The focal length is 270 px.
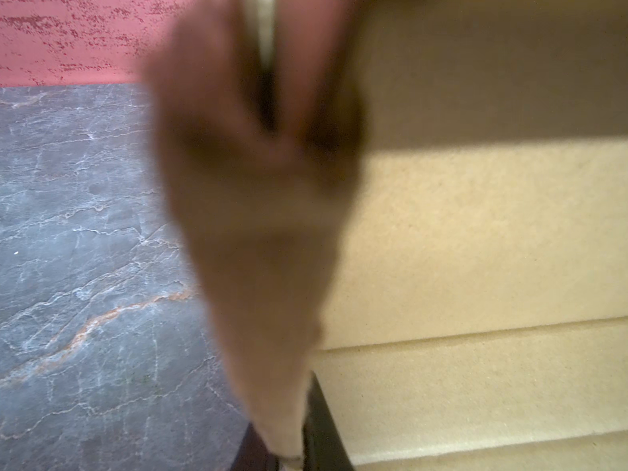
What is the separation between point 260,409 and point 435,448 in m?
0.112

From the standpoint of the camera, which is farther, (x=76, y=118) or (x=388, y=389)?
(x=76, y=118)

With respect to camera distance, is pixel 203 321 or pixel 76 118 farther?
pixel 76 118

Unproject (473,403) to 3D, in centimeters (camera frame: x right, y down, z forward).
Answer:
(8.3, 8.2, 15.0)

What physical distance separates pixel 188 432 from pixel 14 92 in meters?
0.401

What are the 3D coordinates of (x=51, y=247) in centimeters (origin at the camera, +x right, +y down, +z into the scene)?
(-19.6, 0.8, 18.4)

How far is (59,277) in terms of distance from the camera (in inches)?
6.79

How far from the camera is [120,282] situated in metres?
0.174

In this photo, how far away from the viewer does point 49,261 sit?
0.584ft

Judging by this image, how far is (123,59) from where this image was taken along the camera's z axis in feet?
1.005

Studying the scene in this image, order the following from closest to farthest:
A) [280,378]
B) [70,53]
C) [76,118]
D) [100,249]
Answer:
[280,378], [100,249], [76,118], [70,53]

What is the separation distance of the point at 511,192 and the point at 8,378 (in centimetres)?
25.0

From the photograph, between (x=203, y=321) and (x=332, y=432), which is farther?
(x=203, y=321)

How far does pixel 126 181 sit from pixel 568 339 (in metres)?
0.330

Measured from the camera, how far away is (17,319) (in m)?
0.156

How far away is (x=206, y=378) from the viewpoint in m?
0.149

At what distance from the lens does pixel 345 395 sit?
5.81 inches

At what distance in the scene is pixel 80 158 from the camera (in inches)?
9.15

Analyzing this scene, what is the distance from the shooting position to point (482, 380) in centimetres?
15.5

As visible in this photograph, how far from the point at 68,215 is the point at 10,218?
0.149 feet

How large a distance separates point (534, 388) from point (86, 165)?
1.185 feet

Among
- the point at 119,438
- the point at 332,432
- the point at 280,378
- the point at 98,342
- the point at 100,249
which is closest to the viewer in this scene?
the point at 332,432

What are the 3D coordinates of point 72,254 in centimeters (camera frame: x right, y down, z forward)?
(-17.8, 1.3, 18.2)
